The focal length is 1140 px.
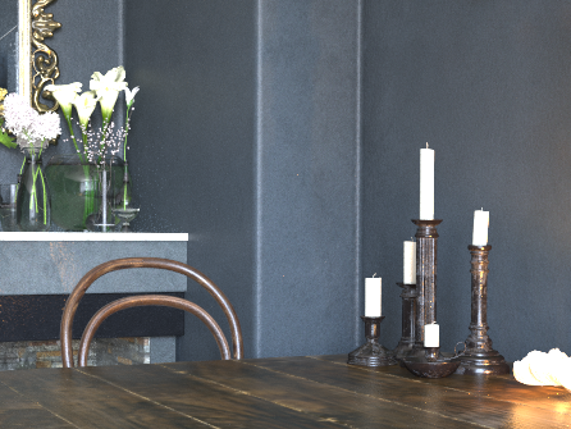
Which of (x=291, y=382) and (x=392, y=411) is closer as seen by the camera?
(x=392, y=411)

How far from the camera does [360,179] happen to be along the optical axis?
9.86ft

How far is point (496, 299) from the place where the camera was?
8.06ft

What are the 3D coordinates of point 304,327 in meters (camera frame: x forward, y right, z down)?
(2.93, 0.05, 0.29)

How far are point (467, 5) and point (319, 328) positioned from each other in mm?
913

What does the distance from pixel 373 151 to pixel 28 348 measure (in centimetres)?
142

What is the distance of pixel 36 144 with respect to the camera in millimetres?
3610

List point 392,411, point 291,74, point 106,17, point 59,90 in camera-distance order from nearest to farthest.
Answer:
point 392,411, point 291,74, point 59,90, point 106,17

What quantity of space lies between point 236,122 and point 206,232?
1.17 ft

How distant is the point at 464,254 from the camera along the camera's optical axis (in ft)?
8.43

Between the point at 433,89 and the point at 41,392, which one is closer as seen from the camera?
the point at 41,392

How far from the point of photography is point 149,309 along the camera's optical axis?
3289 millimetres

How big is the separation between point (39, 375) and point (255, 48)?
1.22m

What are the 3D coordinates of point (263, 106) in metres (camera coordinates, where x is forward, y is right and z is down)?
(2.89, -0.06, -0.27)

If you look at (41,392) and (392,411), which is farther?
(41,392)

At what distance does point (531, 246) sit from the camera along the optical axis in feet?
7.70

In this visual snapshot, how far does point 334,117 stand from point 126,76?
112 cm

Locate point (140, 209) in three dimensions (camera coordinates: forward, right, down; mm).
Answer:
(3716, -474, -16)

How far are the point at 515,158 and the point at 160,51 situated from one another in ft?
4.86

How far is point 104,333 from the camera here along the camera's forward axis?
3.23m

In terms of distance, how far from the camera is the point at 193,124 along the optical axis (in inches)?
129

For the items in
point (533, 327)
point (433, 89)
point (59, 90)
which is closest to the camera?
point (533, 327)

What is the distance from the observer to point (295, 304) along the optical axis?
9.59 feet
